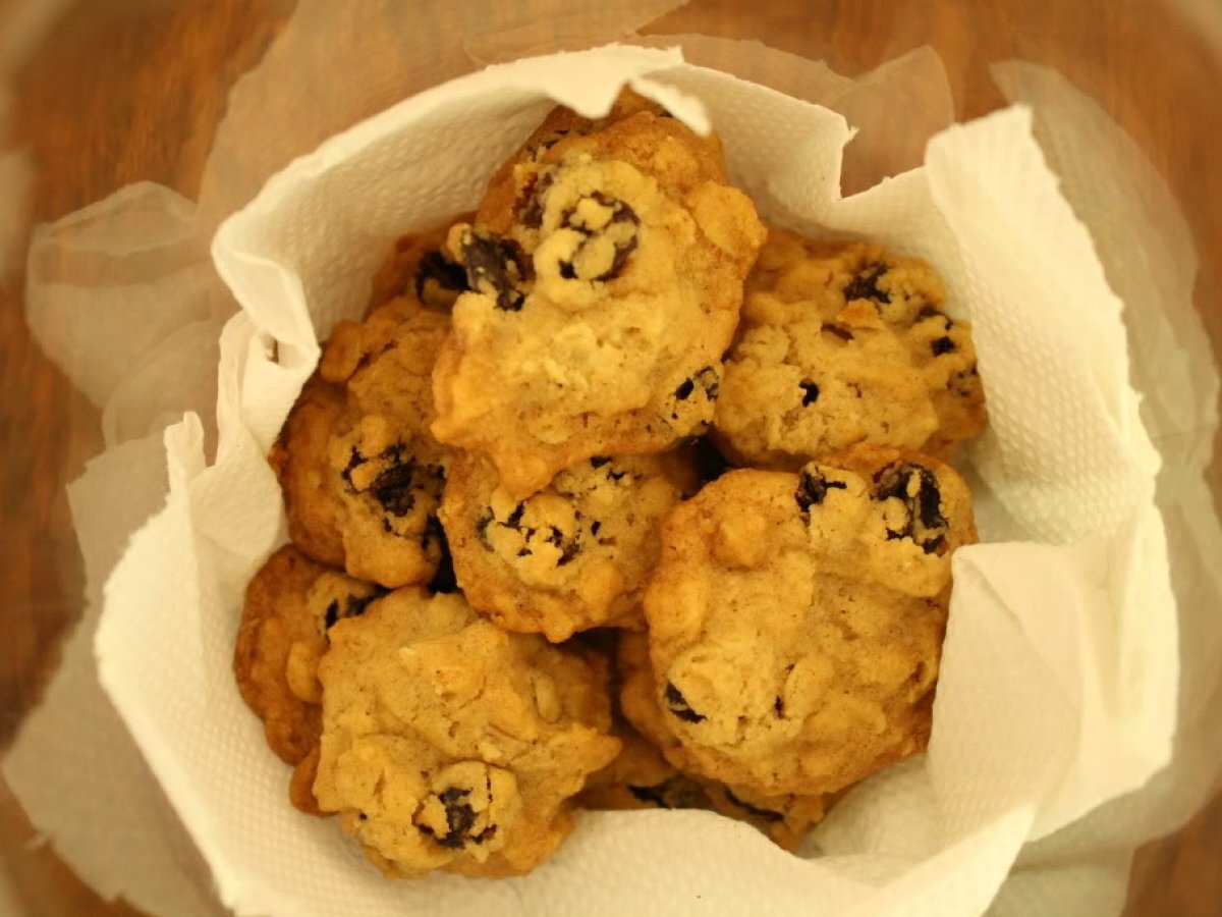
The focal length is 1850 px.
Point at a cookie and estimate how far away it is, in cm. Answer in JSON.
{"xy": [594, 300], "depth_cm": 28.6}
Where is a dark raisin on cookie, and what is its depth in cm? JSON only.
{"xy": [915, 503], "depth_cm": 30.0}
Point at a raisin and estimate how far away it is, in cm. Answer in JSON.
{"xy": [391, 479], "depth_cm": 31.3}
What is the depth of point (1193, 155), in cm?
35.4
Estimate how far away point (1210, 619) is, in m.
0.334
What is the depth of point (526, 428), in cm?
29.2
